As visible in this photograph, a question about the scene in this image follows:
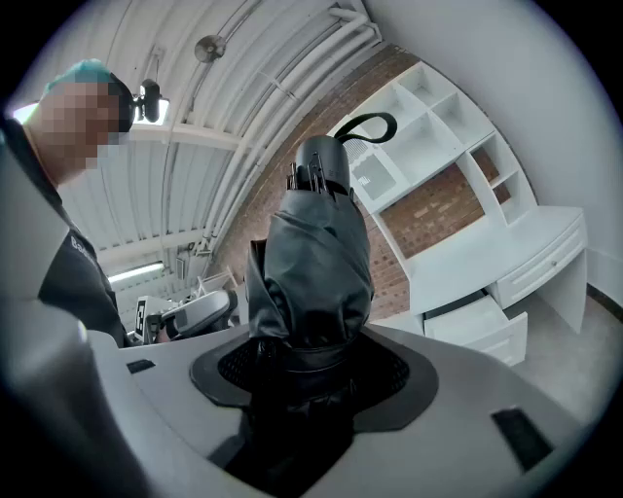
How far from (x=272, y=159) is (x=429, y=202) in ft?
5.631

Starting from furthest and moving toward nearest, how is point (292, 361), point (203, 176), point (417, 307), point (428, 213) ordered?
point (203, 176)
point (428, 213)
point (417, 307)
point (292, 361)

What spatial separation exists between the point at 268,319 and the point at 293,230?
50mm

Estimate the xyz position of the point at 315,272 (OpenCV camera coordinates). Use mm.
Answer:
(2, 12, 74)

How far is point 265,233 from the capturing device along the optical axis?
1897 mm

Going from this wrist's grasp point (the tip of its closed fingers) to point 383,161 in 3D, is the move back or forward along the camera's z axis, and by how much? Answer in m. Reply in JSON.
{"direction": "forward", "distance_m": 0.658}

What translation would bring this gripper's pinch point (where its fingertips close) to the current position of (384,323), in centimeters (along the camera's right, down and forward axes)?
(71.2, 68.8, 118.1)

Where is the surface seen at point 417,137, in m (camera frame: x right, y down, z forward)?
(0.753, -0.804, 0.779)

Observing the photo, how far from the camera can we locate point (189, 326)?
0.400ft

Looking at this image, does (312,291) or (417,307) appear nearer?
(312,291)

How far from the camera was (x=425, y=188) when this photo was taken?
90.5 centimetres

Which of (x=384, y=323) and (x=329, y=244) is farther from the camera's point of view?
(x=384, y=323)

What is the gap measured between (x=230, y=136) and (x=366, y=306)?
2.056 meters

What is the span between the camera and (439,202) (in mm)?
875

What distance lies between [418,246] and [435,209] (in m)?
0.317

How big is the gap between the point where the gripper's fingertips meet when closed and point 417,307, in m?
0.701

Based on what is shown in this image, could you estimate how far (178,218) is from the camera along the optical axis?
1.858 meters

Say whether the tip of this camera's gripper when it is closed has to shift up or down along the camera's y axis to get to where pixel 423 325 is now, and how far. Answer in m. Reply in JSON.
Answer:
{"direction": "down", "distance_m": 0.329}

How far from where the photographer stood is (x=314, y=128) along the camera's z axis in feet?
4.140

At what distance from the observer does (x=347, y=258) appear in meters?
0.079

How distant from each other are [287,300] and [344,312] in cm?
3.1

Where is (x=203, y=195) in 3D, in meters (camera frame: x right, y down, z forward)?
(-1.632, -0.808, 1.844)

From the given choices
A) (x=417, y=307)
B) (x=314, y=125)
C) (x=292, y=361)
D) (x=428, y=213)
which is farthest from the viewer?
(x=314, y=125)

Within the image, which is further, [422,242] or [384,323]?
[384,323]

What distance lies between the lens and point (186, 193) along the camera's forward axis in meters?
1.607

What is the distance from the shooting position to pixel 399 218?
1.064 meters

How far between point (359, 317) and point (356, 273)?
2.5 cm
